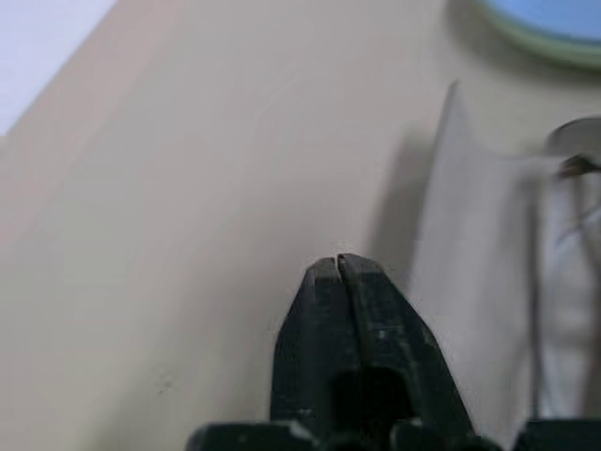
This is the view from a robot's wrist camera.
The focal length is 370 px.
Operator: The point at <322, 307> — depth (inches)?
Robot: 2.8
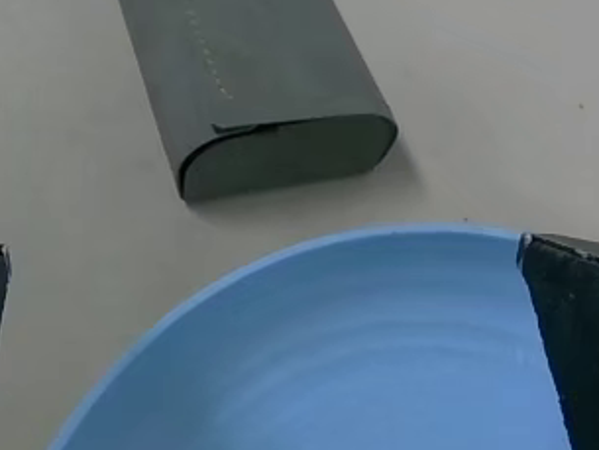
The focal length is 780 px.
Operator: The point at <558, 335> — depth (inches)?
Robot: 3.8
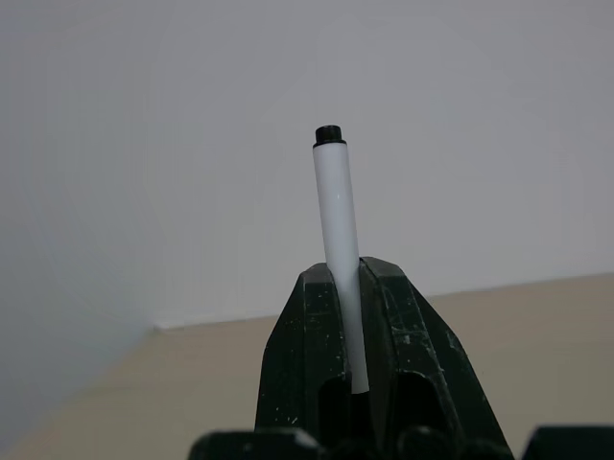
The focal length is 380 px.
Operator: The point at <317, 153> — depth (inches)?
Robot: 3.7
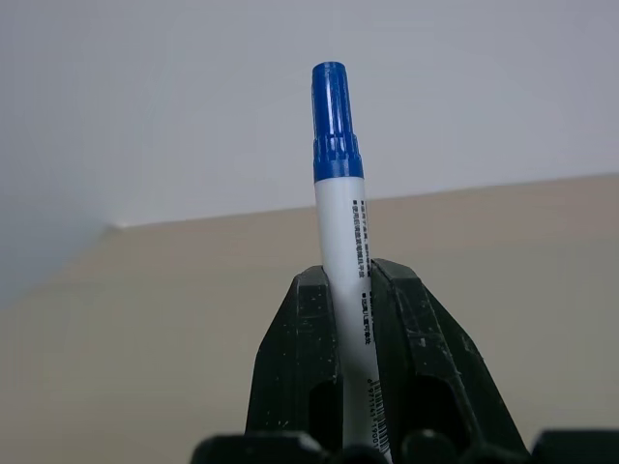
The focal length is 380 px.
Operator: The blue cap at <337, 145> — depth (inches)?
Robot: 3.6
